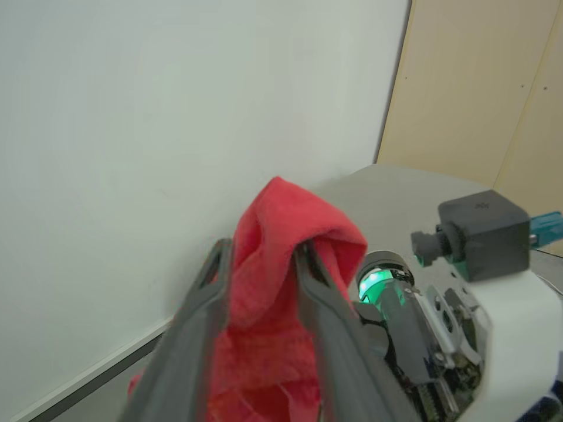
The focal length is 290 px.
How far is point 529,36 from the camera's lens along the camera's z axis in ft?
2.98

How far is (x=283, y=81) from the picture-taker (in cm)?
81.7

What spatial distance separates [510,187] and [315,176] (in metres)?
0.67

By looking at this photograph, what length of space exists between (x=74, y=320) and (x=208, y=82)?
574mm

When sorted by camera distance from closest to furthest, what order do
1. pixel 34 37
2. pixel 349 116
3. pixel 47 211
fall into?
pixel 34 37 → pixel 47 211 → pixel 349 116

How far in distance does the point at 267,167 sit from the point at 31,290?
2.073 feet

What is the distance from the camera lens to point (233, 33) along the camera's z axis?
64.5 centimetres

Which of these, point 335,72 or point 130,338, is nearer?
point 130,338

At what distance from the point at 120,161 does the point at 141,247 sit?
19.3cm

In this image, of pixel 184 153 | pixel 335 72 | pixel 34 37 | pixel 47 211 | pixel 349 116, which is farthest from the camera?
pixel 349 116

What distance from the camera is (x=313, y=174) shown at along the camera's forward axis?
107.5 cm

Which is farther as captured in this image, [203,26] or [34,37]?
[203,26]

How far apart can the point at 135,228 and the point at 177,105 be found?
0.28m

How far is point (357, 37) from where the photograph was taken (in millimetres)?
975

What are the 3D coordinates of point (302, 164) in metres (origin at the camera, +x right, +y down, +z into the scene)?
(0.073, -0.158, 1.003)

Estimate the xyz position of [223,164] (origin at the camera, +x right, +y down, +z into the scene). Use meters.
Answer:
(-0.148, -0.120, 0.730)

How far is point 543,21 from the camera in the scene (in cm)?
87.2

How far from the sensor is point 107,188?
1.686 feet

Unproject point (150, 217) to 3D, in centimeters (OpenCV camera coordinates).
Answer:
(-28.7, 1.4, 60.4)

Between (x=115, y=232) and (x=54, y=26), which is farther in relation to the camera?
(x=115, y=232)

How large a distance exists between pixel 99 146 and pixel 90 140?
1.8cm

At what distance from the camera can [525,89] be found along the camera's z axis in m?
0.96

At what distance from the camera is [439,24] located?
1.06 meters
